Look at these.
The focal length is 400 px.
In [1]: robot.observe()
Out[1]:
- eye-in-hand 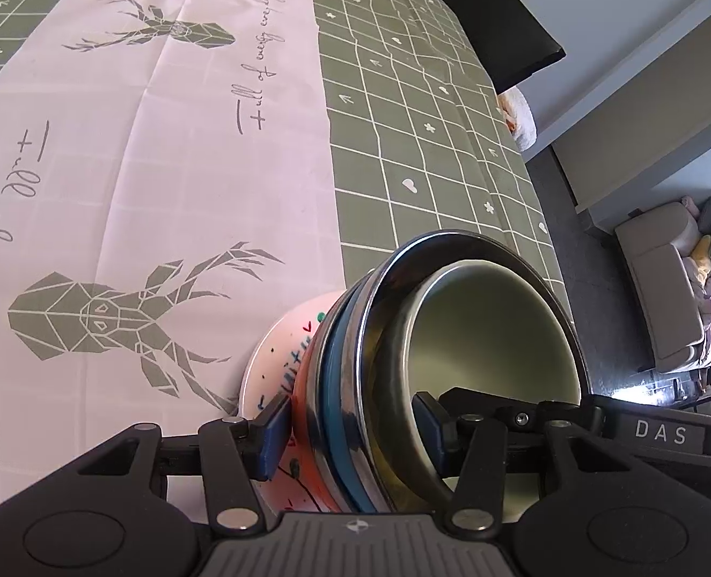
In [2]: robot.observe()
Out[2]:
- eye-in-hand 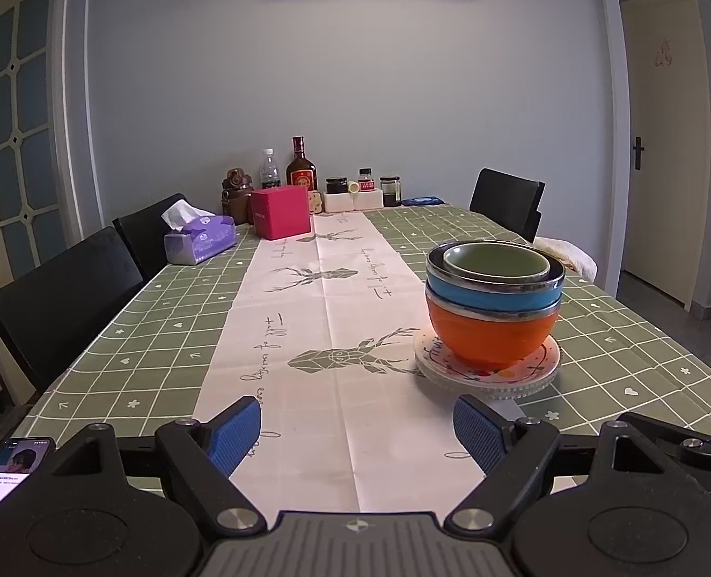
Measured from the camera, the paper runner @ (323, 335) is 48.2 centimeters away.
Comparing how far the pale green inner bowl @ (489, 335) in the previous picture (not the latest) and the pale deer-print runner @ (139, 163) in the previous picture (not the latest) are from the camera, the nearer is the pale green inner bowl.
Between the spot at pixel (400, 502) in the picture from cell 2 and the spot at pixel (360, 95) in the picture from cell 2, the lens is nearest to the spot at pixel (400, 502) in the picture from cell 2.
